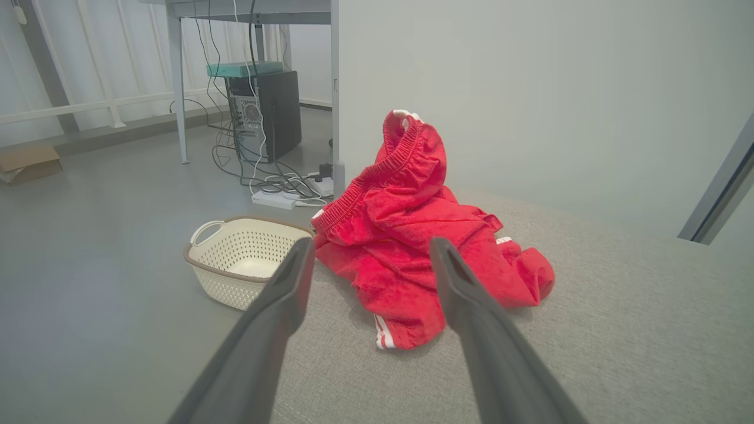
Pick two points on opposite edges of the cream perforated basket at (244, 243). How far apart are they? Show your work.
Actual size ≈ 25.8 cm
Edges: (203, 288), (267, 219)
Size in the image = sqrt((267 - 203)^2 + (288 - 219)^2) = 94 px
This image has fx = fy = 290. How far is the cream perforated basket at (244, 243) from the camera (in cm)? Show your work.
Depth = focal length * actual size / size in the image = 290 * 25.8 / 94 = 79.6 cm
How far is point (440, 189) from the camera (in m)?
0.324
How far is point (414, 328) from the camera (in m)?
0.237
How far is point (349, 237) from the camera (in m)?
0.290
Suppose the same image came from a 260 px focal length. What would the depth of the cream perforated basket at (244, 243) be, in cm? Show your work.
Depth = focal length * actual size / size in the image = 260 * 25.8 / 94 = 71.4 cm
